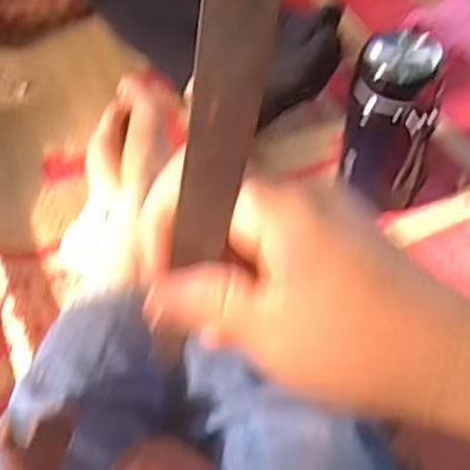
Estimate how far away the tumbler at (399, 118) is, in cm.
81.8
